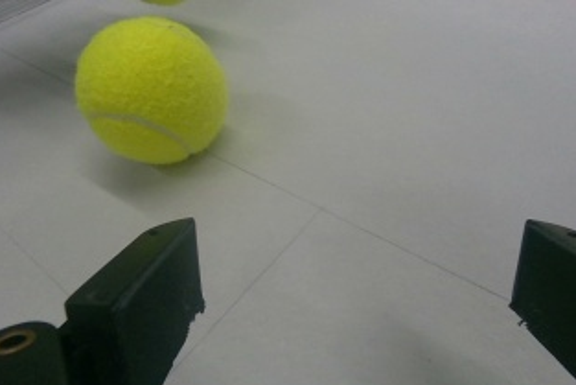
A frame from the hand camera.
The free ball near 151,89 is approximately 6 centimetres in width.
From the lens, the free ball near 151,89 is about 16 centimetres away.
